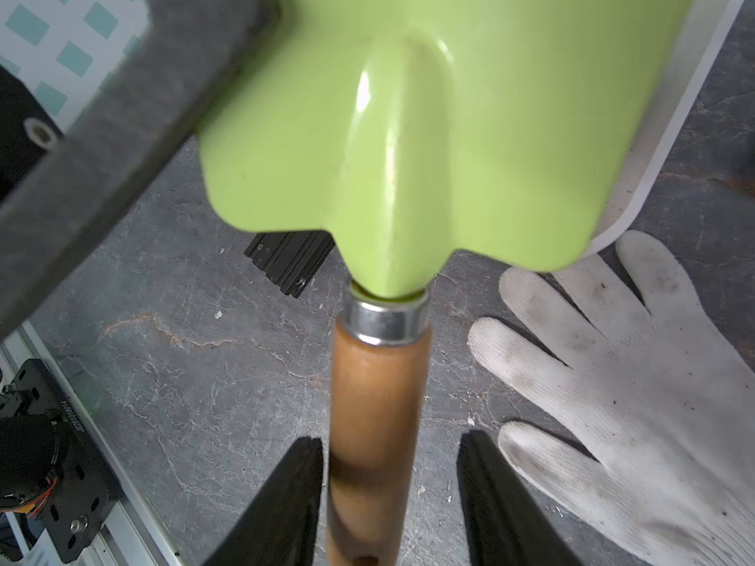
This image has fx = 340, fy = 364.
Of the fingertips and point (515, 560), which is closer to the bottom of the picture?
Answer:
Point (515, 560) is closer to the bottom edge than the fingertips.
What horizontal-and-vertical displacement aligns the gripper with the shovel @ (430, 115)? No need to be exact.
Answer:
6 millimeters right and 83 millimeters up in the gripper's own frame.
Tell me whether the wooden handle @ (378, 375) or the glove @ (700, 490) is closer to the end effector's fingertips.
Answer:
My pick is the wooden handle.
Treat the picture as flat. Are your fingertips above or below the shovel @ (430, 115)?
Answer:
In the picture, the fingertips are below the shovel @ (430, 115).
